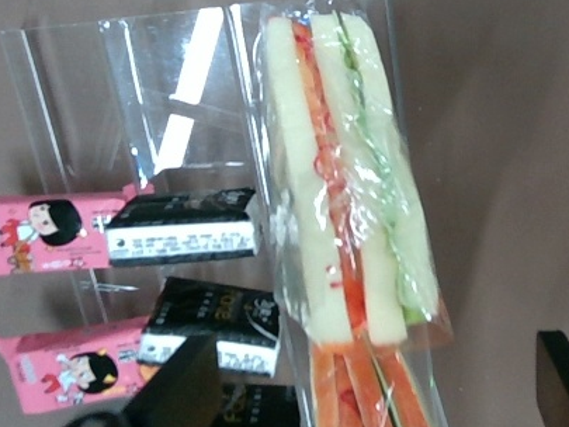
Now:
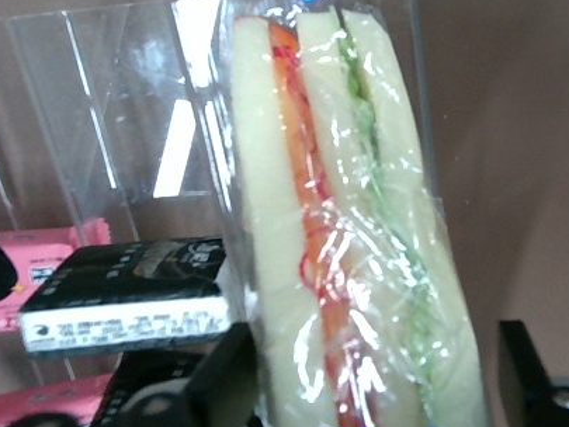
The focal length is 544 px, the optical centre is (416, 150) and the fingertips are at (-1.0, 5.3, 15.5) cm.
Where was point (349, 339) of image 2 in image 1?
[343, 201]
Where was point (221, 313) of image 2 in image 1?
[249, 234]
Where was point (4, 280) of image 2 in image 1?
[71, 227]
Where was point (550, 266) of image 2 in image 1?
[509, 236]
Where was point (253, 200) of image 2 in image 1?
[284, 125]
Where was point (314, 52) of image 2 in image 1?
[322, 39]
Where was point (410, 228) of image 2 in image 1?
[384, 145]
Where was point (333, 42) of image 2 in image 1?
[334, 33]
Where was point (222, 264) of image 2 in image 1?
[249, 201]
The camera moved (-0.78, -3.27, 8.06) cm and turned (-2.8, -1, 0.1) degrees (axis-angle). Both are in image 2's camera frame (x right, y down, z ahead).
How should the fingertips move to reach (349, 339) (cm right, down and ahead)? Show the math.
Same point in image 1: (343, 201)
Lens distortion: small
Corrected for the turn = (343, 201) rotated by (2.8, 1, -0.1) degrees = (353, 174)
Disparity in y = 174 - 339 = -165 px
Pixels from centre = 174 - 150 = 24 px
Depth = (focal length × move down - pixels from centre × move ahead) / disparity = (544 × (-3.27) - 24 × 8.06) / (-165) = (-1778.88 - 193.44) / (-165) = -1972.32 / (-165) = 12.0 cm
Right of the camera = (x - centre x) × depth / focal length = (349 - 416) × 12.0 / 544 = -1.5 cm
Down from the camera = (y - centre y) × depth / focal length = (339 - 150) × 12.0 / 544 = 4.2 cm
From the fingertips = (right, down, depth) - fingertips = (-1.5, 4.2, 12.0) - (-1.0, 5.3, 15.5) = (-0.5, -1.1, -3.5) cm
If I closed now, would that point be between the fingertips? maybe
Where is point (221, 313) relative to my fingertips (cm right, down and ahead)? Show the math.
Same point in image 1: (249, 234)
Lens distortion: small
Corrected for the turn = (249, 234) rotated by (2.8, 1, -0.1) degrees = (260, 207)
Disparity in y = 207 - 313 = -106 px
Pixels from centre = 207 - 150 = 57 px
Depth = (focal length × move down - pixels from centre × move ahead) / disparity = (544 × (-3.27) - 57 × 8.06) / (-106) = (-1778.88 - 459.42) / (-106) = -2238.3 / (-106) = 21.1 cm
Right of the camera = (x - centre x) × depth / focal length = (221 - 416) × 21.1 / 544 = -7.6 cm
Down from the camera = (y - centre y) × depth / focal length = (313 - 150) × 21.1 / 544 = 6.3 cm
From the fingertips = (right, down, depth) - fingertips = (-7.6, 6.3, 21.1) - (-1.0, 5.3, 15.5) = (-6.6, 1.0, 5.6) cm
If I closed now, would that point be between the fingertips? no
